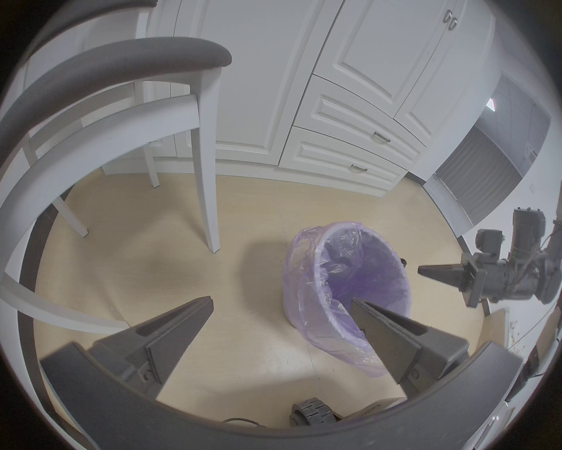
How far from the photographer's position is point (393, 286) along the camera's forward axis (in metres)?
0.263

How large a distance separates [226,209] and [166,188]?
25.8 cm

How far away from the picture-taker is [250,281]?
1.325ft

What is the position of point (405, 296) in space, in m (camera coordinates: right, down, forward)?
(0.247, 0.141, 0.227)

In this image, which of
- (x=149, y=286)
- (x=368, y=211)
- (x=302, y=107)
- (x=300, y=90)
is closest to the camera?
(x=149, y=286)

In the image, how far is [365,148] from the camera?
57.5 cm

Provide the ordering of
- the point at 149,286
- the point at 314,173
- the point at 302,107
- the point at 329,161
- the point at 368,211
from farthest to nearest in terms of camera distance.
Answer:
the point at 368,211 > the point at 314,173 > the point at 329,161 > the point at 302,107 > the point at 149,286

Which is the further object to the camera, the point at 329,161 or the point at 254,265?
the point at 329,161

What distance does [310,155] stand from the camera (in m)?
0.587

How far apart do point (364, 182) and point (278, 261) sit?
0.672 m

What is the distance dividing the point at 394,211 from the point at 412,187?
1.092 meters

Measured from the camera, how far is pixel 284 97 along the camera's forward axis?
383mm

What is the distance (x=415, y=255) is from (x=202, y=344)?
1.090m

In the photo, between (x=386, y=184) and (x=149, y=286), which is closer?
(x=149, y=286)

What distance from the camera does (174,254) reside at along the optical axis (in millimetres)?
375

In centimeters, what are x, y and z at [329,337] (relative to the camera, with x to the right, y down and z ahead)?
(6.5, 14.9, 16.8)

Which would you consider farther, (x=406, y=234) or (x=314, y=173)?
(x=406, y=234)

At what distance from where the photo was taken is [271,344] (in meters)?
0.321

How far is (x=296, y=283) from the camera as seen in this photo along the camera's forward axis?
0.713ft

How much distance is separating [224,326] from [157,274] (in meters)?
0.228

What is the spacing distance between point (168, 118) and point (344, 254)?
12.93 inches

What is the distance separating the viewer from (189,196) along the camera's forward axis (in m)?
0.503

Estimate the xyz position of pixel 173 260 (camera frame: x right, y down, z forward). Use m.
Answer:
(-0.300, 0.099, 0.366)
